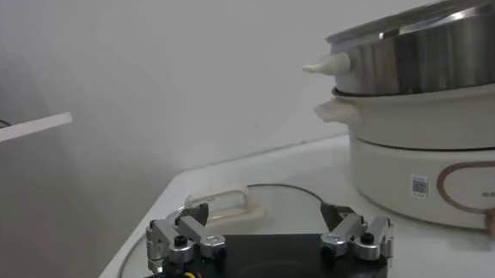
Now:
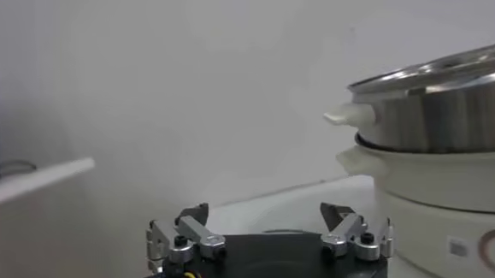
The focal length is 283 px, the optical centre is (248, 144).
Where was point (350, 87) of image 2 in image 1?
[328, 39]
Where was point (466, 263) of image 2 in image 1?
[427, 198]
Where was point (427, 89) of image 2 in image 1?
[401, 30]
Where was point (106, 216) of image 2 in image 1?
[87, 177]
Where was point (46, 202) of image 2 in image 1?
[23, 162]
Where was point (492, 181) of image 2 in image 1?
[454, 120]
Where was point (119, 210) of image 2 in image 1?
[100, 171]
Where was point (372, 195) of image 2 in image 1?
[348, 151]
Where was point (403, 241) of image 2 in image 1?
[372, 185]
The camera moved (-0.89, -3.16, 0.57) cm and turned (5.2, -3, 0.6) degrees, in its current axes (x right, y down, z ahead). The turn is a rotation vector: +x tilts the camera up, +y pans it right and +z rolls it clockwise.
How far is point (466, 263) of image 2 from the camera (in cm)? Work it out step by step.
Same point in image 1: (427, 198)
Lens distortion: small
Corrected for the turn = (427, 198) rotated by (-5.2, 3, -0.6) degrees = (454, 226)
Shift in y = 226 - 263 = -37 px
Pixels from centre = 226 - 144 = 82 px
Depth = (focal length * move down - pixels from centre * move ahead) / shift = (283 * (-3.16) - 82 * 0.57) / (-37) = (-894.28 - 46.74) / (-37) = -941.02 / (-37) = 25.4 cm
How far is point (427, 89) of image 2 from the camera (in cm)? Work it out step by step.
Same point in image 1: (401, 30)
Lens distortion: small
Corrected for the turn = (401, 30) rotated by (-5.2, 3, -0.6) degrees = (414, 54)
Shift in y = 54 - 89 = -35 px
Pixels from centre = 54 - 144 = -90 px
Depth = (focal length * move down - pixels from centre * move ahead) / shift = (283 * (-3.16) - (-90) * 0.57) / (-35) = (-894.28 - (-51.3)) / (-35) = -842.98 / (-35) = 24.1 cm
